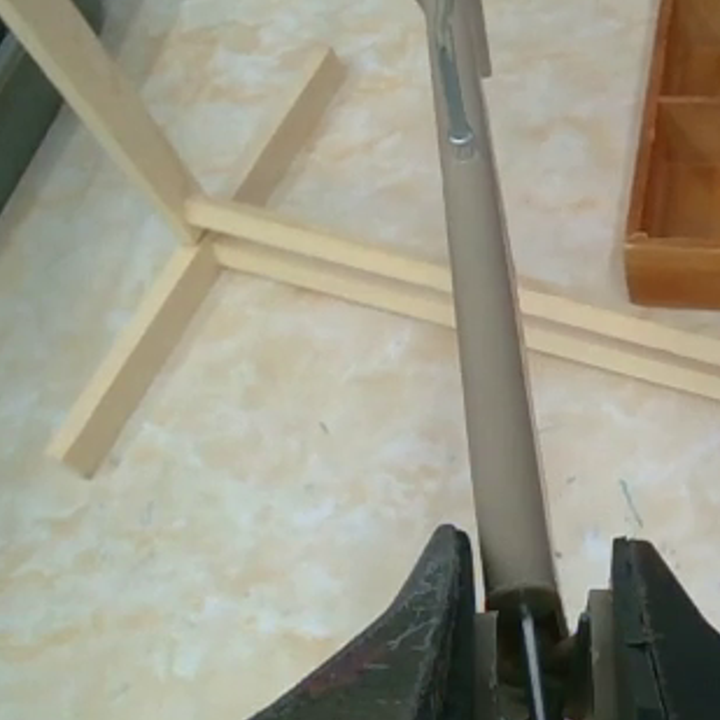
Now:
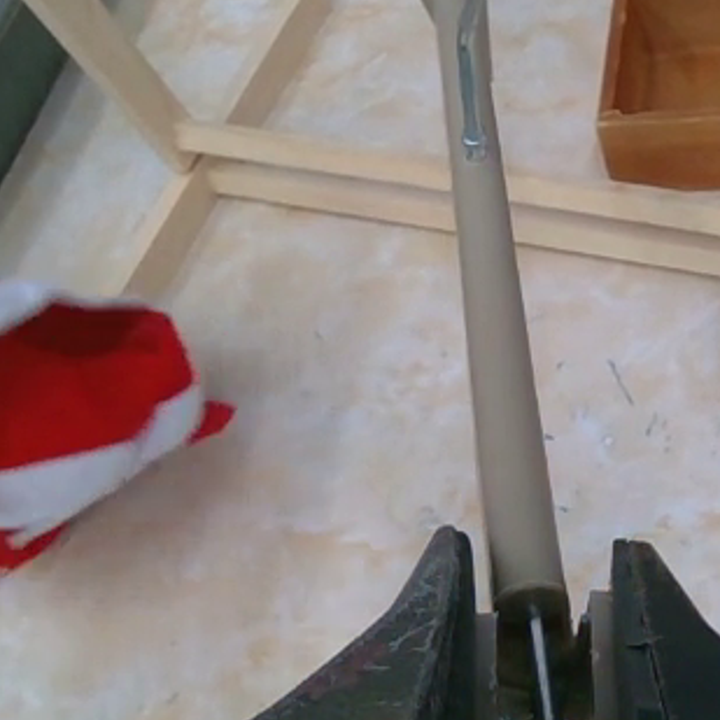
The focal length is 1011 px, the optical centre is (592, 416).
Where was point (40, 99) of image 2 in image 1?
[36, 142]
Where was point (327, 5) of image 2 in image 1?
[341, 74]
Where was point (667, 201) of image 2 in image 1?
[690, 331]
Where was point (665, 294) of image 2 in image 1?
[677, 415]
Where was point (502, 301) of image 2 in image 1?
moved
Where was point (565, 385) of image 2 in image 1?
[575, 502]
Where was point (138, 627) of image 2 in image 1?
out of view
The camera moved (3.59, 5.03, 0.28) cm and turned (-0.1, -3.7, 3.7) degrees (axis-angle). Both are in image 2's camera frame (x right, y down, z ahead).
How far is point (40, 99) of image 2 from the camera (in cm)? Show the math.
Match in image 1: (36, 142)
Lens distortion: too large to triangulate
Depth by eye ≈ 59.9 cm
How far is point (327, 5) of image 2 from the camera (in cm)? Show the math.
Match in image 1: (341, 74)
Lens distortion: small
With the camera's turn undone = (341, 74) rotated by (0.1, 3.7, -3.7) degrees = (388, 92)
Shift in y = 92 - 5 = 87 px
Pixels from centre = 92 - 416 = -324 px
Depth = (focal length × move down - pixels from centre × move ahead) / shift = (1011 × 5.03 - (-324) × 0.28) / 87 = (5085.33 - (-90.72)) / 87 = 5176.05 / 87 = 59.5 cm
